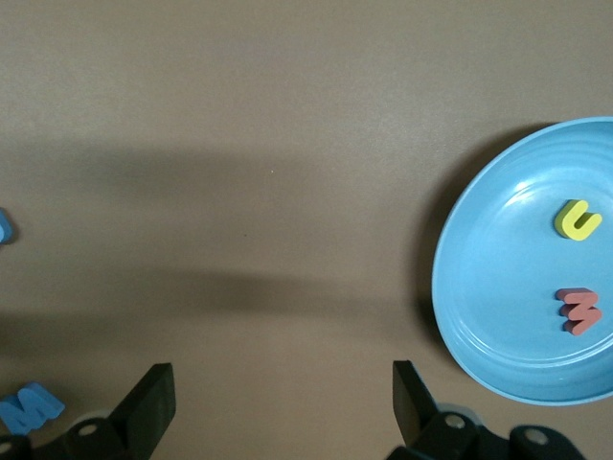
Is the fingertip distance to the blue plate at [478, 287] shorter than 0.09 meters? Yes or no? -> No.
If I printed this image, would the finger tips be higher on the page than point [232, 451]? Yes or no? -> Yes.
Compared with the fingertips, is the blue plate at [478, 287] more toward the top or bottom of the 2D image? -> Top.
